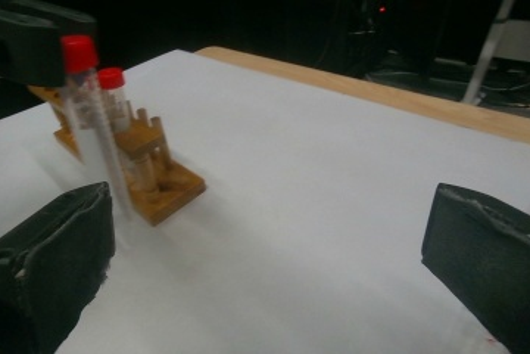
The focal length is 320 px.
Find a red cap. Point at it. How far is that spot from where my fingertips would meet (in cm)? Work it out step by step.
Where the fingertips would meet: at (260, 195), depth ≈ 11.2 cm
Red cap: at (78, 46), depth ≈ 12.7 cm
Ahead = object depth - fingertip depth = 12.7 - 11.2 = 1.5 cm
Right of the fingertips ≈ -7.1 cm
Down from the fingertips ≈ -5.8 cm
Straight-line distance = sqrt(ahead^2 + right^2 + down^2) = sqrt(1.5^2 + (-7.1)^2 + (-5.8)^2) = 9.3 cm
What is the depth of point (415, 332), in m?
0.204
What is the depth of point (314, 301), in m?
0.227
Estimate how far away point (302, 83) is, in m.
0.544
